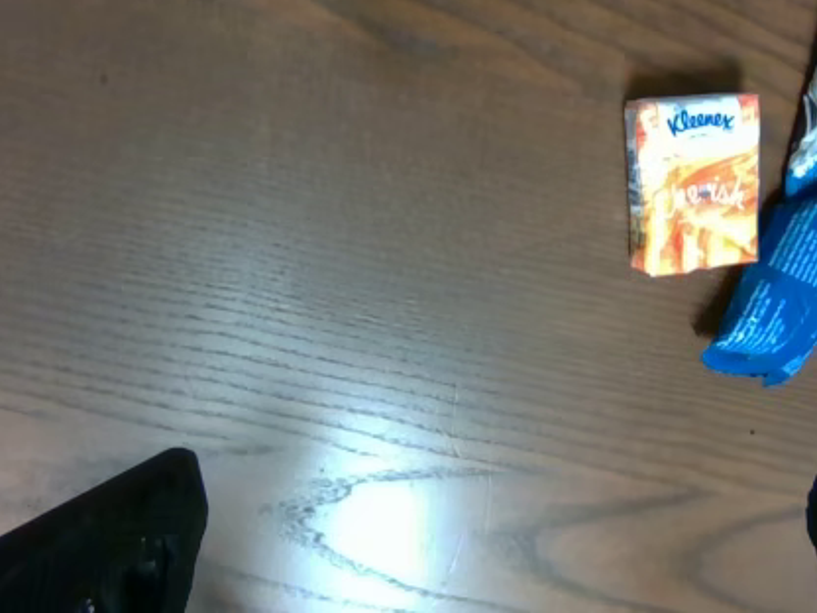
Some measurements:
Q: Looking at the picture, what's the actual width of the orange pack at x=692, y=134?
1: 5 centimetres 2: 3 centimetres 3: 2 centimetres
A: 1
